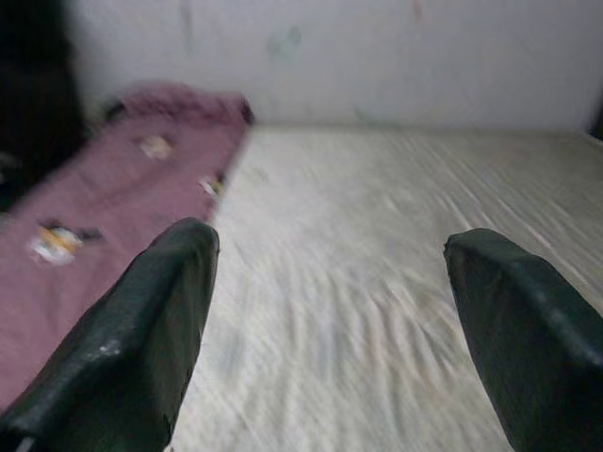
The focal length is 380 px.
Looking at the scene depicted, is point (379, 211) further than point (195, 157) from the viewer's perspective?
No

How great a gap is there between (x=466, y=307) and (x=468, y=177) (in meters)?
1.067

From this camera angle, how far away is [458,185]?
3.351 feet

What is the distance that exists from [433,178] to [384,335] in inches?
23.38

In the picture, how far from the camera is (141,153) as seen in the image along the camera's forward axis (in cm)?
107.6

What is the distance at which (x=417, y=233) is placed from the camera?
0.826 meters

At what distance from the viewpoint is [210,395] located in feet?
1.640

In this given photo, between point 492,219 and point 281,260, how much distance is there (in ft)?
1.651

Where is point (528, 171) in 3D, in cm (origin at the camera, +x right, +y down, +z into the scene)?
(65.2, -14.4, 110.6)

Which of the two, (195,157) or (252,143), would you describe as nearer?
(195,157)

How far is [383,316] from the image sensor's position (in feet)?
2.044

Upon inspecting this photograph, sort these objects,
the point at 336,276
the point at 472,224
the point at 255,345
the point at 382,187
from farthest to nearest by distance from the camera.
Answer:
the point at 382,187, the point at 472,224, the point at 336,276, the point at 255,345

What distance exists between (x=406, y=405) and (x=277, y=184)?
2.097 feet

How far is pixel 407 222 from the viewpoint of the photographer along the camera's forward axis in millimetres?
857

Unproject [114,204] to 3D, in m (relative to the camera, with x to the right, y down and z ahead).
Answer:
(-0.422, -0.037, 0.857)

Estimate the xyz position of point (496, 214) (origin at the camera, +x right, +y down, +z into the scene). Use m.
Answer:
(0.454, -0.017, 0.900)

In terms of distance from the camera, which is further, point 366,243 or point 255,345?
point 366,243

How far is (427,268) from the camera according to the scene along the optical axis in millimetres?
726

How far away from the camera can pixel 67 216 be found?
32.39 inches

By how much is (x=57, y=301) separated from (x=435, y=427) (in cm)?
58.9

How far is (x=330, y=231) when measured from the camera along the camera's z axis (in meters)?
0.826

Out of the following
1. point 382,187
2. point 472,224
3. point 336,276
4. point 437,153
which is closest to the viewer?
point 336,276
